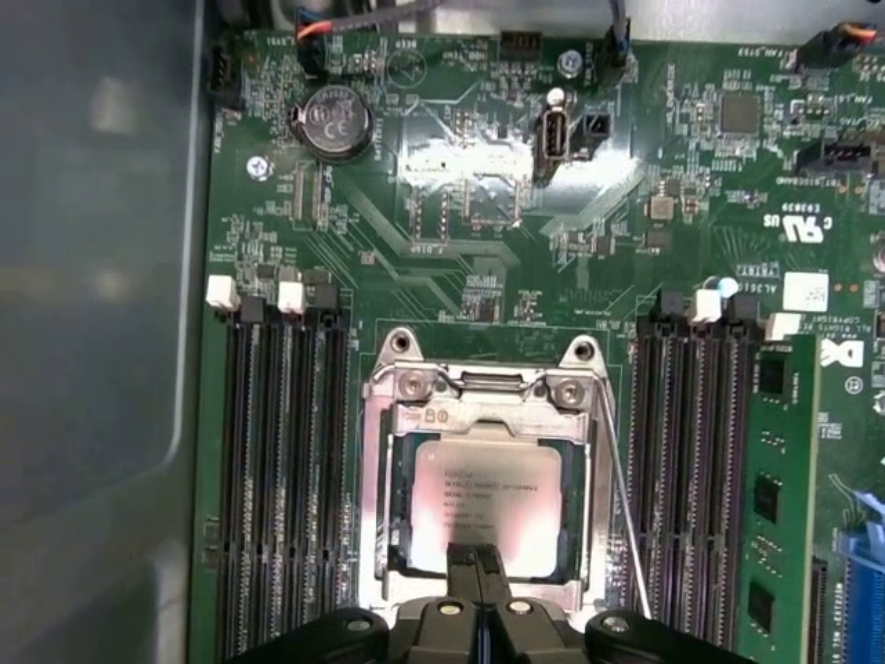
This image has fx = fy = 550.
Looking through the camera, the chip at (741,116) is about 16.5 cm away.
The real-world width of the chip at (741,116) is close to 1.2 cm.
